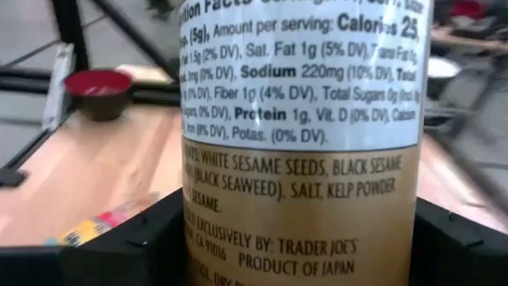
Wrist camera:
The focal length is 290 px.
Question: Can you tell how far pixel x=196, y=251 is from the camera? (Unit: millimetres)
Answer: The camera is 69 mm from pixel x=196, y=251.

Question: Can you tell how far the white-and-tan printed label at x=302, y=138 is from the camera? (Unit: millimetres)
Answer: The camera is 54 mm from the white-and-tan printed label at x=302, y=138.

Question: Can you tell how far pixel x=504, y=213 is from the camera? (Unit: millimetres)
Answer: The camera is 434 mm from pixel x=504, y=213.

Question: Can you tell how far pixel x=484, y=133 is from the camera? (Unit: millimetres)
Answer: The camera is 2531 mm from pixel x=484, y=133.

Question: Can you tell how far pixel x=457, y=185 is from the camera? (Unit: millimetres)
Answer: The camera is 482 mm from pixel x=457, y=185.

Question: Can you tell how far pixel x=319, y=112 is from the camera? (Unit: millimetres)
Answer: The camera is 54 mm from pixel x=319, y=112.

